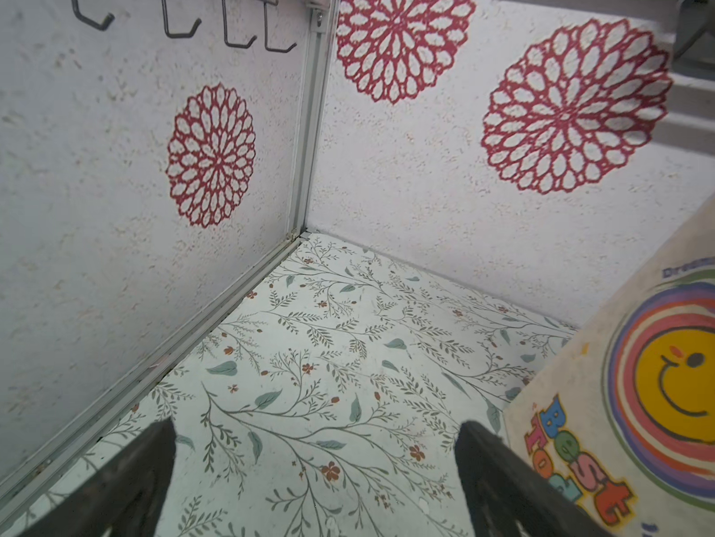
From the viewpoint of this shot, is the spot at pixel (556, 403) under 18 centimetres away? (Y/N)
N
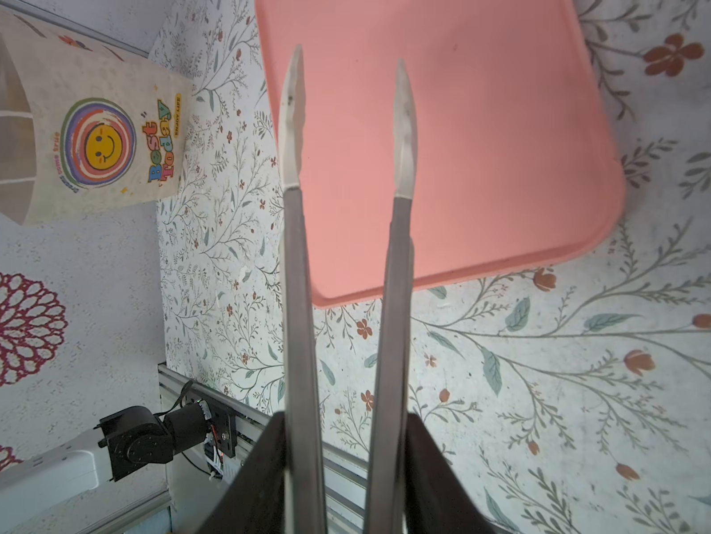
From the viewpoint of this shot, is the spot at pixel (198, 358) under 100 centimetres away? (Y/N)
Y
